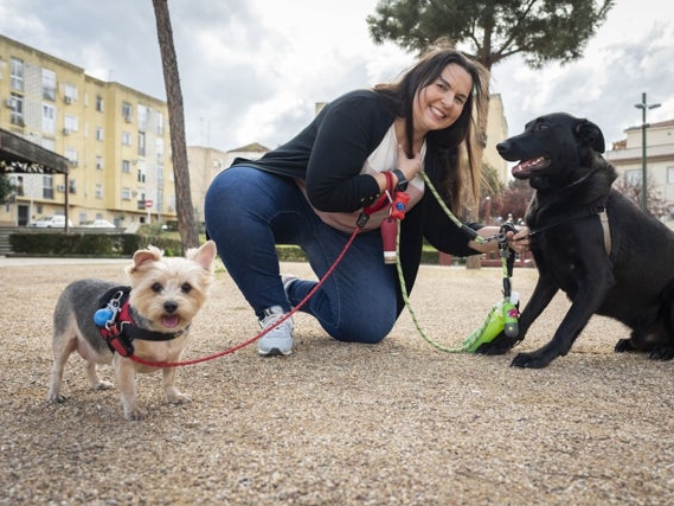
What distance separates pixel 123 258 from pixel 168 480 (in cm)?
1735

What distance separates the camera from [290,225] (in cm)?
350

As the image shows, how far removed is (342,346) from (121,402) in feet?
4.70

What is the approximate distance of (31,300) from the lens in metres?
5.73

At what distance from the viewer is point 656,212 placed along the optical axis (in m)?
38.6

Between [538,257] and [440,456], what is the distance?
5.82 ft

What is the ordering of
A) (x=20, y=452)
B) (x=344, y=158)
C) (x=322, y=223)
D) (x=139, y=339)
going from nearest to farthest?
(x=20, y=452) → (x=139, y=339) → (x=344, y=158) → (x=322, y=223)

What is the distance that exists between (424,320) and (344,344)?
5.38ft

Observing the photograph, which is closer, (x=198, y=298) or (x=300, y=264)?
(x=198, y=298)

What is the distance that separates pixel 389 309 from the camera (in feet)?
11.0

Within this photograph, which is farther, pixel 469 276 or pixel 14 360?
pixel 469 276

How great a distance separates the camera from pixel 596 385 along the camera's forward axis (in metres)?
2.49

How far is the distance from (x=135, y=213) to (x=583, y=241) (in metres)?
49.8

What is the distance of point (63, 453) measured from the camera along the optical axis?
5.59 feet

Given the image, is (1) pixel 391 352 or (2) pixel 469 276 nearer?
(1) pixel 391 352

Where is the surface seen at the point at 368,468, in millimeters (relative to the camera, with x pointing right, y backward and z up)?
(90, -1558, -607)

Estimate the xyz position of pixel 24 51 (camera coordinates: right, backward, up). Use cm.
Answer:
(-2042, -3638, 1316)

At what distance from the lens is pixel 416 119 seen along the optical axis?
309 cm

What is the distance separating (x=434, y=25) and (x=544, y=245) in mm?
10898

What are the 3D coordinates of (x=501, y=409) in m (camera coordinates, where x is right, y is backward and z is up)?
(0.63, -2.11, -0.60)

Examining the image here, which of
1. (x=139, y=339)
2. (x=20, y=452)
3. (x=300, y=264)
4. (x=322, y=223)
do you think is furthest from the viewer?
(x=300, y=264)

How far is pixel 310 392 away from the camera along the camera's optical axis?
2318 mm

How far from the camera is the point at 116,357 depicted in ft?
6.84
